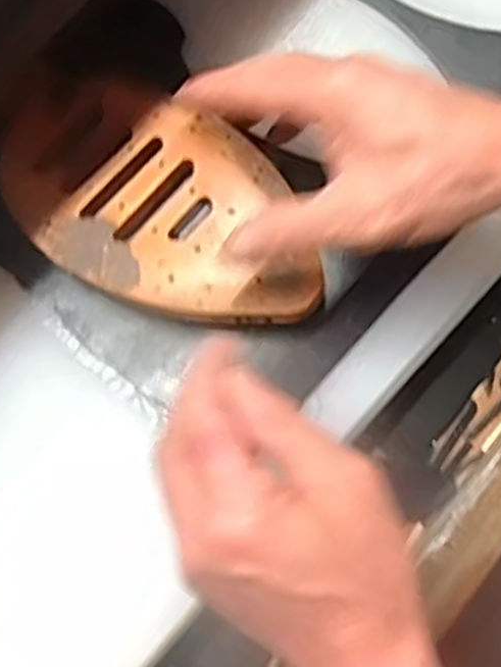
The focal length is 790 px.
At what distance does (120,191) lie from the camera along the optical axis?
1.261ft

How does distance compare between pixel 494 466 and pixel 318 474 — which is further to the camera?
pixel 494 466

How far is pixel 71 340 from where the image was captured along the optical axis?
38.9 centimetres

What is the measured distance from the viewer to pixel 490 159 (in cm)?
30.8

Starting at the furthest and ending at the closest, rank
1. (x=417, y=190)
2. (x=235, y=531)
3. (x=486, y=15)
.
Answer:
(x=486, y=15), (x=417, y=190), (x=235, y=531)

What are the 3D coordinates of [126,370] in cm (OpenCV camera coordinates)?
(-5.9, 1.8, 38.1)

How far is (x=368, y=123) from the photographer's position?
0.32 meters

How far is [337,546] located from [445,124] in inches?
6.60

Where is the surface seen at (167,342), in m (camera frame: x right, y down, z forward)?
(-0.040, 0.004, 0.385)

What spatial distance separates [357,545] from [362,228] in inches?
4.94

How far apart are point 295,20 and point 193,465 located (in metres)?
0.27

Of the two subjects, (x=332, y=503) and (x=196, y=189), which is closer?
(x=332, y=503)

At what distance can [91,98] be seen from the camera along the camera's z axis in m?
0.40

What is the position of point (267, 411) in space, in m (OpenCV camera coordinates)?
(0.007, 0.029, 0.297)

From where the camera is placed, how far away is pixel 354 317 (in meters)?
0.39

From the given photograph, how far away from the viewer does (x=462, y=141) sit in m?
0.31

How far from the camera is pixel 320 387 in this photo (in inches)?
15.09

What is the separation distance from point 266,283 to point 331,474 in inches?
4.36

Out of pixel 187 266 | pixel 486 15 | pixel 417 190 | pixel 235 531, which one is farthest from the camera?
pixel 486 15

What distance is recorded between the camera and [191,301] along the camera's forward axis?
0.36 meters

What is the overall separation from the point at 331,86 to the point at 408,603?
20.3 centimetres

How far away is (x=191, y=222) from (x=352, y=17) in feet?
0.50

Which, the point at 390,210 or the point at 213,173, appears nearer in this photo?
the point at 390,210
